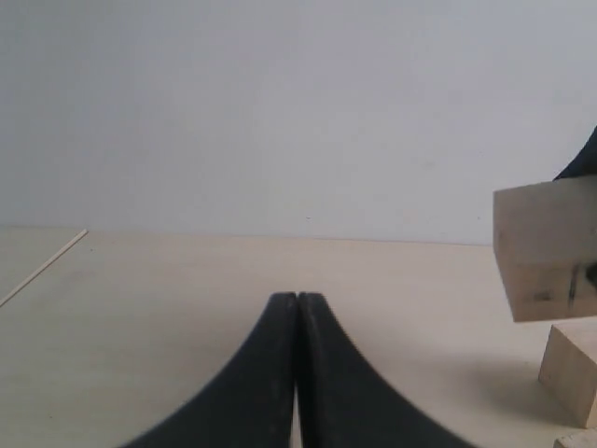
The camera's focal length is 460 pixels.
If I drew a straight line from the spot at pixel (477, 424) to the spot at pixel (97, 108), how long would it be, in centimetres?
60
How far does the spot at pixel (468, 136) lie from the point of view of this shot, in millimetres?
631
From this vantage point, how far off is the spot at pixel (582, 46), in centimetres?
58
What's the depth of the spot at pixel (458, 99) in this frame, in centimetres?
61
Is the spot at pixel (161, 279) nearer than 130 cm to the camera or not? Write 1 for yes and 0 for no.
1
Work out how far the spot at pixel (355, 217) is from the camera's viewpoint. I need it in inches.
27
